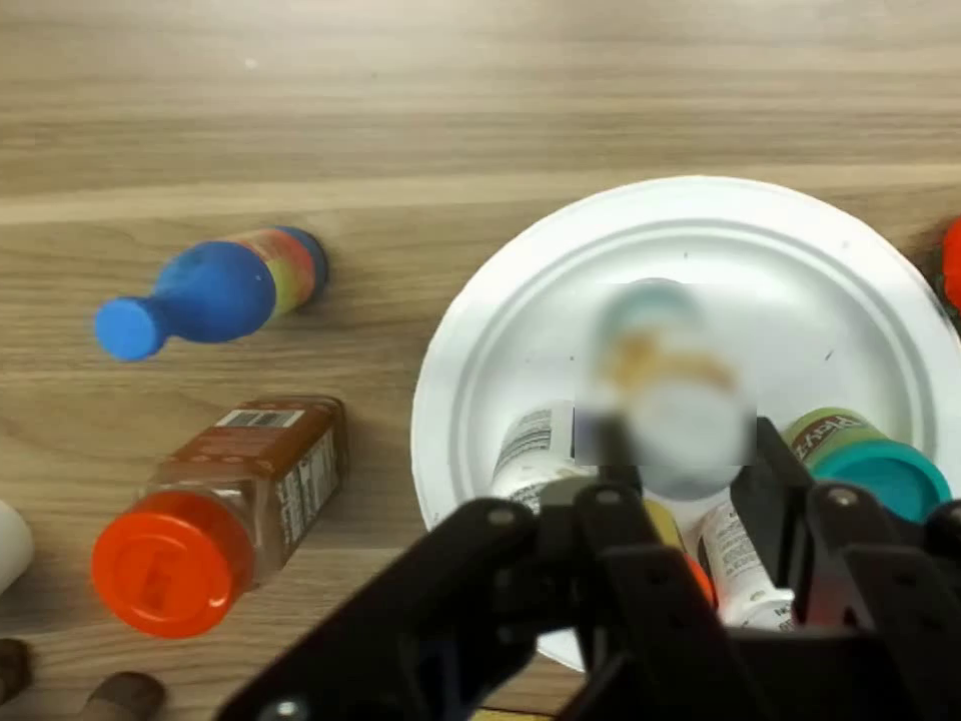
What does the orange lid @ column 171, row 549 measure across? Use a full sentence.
The estimated width of the orange lid @ column 171, row 549 is 4.6 cm.
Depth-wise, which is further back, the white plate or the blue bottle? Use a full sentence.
Of the white plate and the blue bottle, the one with the larger depth is the white plate.
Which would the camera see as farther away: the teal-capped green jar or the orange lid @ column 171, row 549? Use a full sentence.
Of the pair the teal-capped green jar and the orange lid @ column 171, row 549, the one farther out is the teal-capped green jar.
